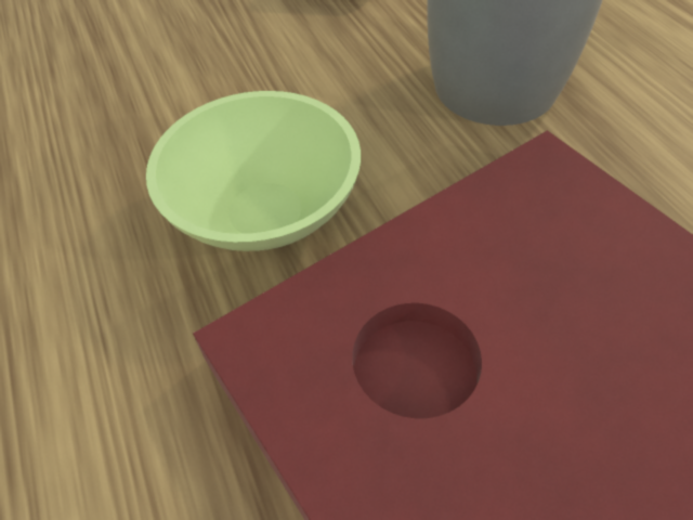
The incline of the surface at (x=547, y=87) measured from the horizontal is 81 deg.
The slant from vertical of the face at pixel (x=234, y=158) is 43 deg.
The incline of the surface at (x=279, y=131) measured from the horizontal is 53 deg.
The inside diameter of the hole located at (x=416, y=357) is 2.1 in.
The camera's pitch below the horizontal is 53 deg.
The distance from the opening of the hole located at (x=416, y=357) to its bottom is 0.6 in.
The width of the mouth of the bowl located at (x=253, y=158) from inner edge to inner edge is 3.8 in.
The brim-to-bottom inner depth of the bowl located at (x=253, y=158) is 1.5 in.
